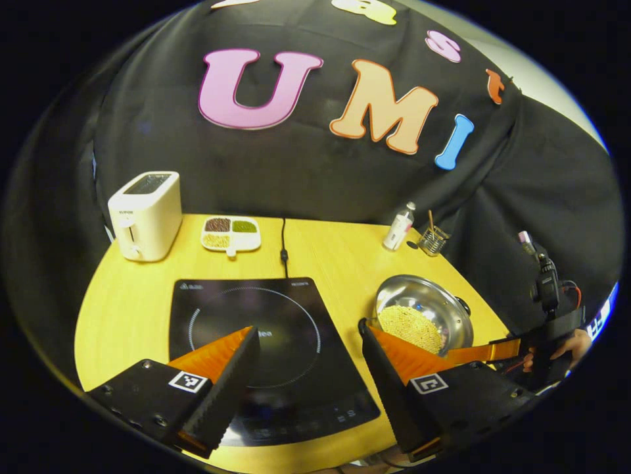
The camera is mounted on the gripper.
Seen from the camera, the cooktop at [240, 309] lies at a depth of 0.29 m.
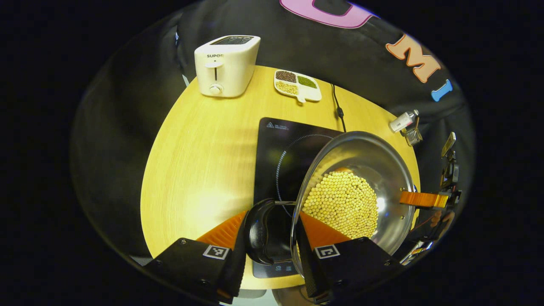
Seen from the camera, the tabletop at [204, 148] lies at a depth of 0.25 m.
